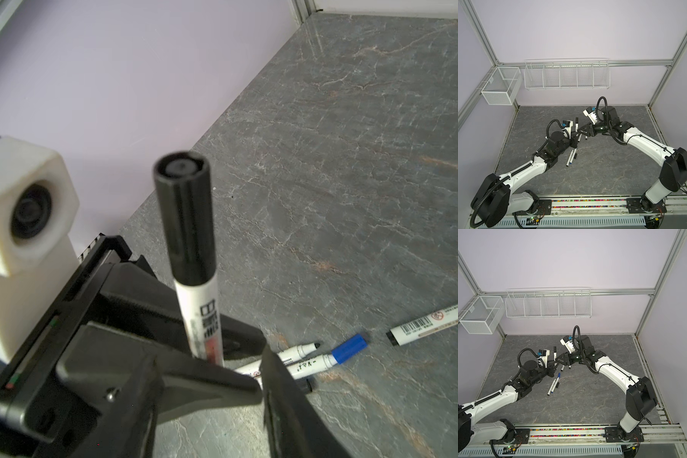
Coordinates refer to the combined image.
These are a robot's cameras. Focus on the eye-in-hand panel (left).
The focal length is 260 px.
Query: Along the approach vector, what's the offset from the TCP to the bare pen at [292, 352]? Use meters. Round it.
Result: 0.13 m more.
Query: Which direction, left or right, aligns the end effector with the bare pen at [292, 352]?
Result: I'd say right.
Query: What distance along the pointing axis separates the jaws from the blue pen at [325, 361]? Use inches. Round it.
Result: Approximately 5 in.
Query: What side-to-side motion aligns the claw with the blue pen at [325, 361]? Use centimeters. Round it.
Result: From here, 12 cm to the right.
